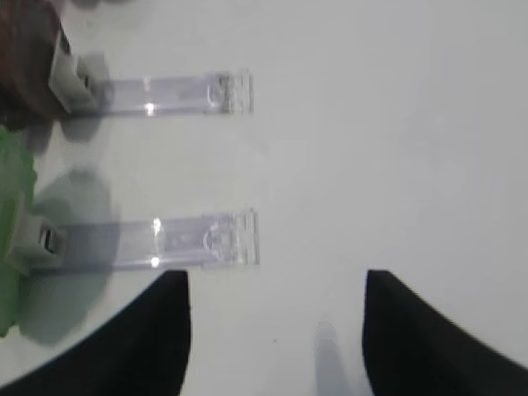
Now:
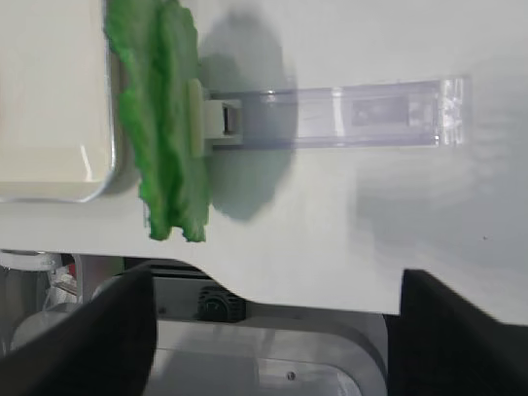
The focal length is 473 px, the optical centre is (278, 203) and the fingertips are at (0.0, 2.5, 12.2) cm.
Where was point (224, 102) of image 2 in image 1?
[46, 222]
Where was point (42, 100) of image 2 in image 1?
out of view
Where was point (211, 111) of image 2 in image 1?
[29, 222]
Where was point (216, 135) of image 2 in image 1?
[32, 246]
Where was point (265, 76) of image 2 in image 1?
[94, 215]
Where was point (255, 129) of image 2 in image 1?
[76, 255]
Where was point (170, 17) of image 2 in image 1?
[6, 144]
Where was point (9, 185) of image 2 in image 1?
out of view
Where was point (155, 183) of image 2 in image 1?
out of view
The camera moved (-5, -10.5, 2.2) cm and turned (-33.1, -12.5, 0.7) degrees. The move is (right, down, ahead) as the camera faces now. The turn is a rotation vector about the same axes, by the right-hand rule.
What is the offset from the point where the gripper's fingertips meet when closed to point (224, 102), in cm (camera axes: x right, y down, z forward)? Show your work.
Same point in image 1: (46, 222)
Lens distortion: small
With the camera's turn undone = (46, 222) rotated by (33.1, 12.5, -0.7) degrees = (139, -66)
Shift in y = -66 - 102 = -168 px
Pixels from centre = -66 - 203 = -269 px
Depth = (focal length * move down - pixels from centre * move ahead) / shift = (473 * (-10.5) - (-269) * 2.2) / (-168) = (-4966.5 - (-591.8)) / (-168) = -4374.7 / (-168) = 26.0 cm
Right of the camera = (x - centre x) * depth / focal length = (224 - 278) * 26.0 / 473 = -3.0 cm
Down from the camera = (y - centre y) * depth / focal length = (102 - 203) * 26.0 / 473 = -5.6 cm
Offset = (right, down, depth) - fingertips = (-3.0, -5.6, 26.0) - (0.0, 2.5, 12.2) = (-3.0, -8.1, 13.8) cm
Would closing now pinch that exact spot? no
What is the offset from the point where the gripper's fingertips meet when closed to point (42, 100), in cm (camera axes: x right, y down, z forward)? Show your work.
Same point in image 1: out of view, so can't triangulate
Depth by eye ≈ 31.2 cm
Right of the camera ≈ -15.4 cm
Down from the camera ≈ -6.7 cm
Offset = (right, down, depth) - fingertips = (-15.4, -6.7, 31.2) - (0.0, 2.5, 12.2) = (-15.4, -9.2, 19.0) cm
Would closing now pinch that exact spot? no
